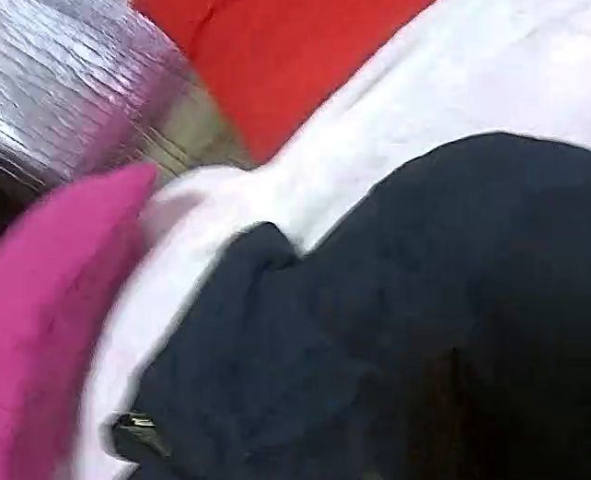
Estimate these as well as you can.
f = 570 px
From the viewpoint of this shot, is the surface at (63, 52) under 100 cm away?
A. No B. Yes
B
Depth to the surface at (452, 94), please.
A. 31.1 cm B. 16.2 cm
A
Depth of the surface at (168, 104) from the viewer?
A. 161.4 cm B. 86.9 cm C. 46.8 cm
B
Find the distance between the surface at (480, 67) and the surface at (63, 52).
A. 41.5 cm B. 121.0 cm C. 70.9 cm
C
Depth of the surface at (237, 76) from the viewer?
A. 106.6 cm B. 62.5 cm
B
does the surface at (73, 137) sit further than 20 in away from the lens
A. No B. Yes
B
